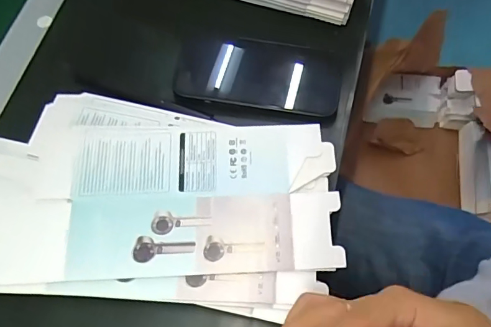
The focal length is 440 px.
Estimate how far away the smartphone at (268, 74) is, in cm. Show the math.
Edges: (177, 64), (341, 88)
Physical size parallel to the image plane ≈ 15.2 cm
Apparent size = √((341 − 177)² + (88 − 64)²) = 166 px
Depth = focal length × physical size / apparent size = 440 × 15.2 / 166 = 40.3 cm
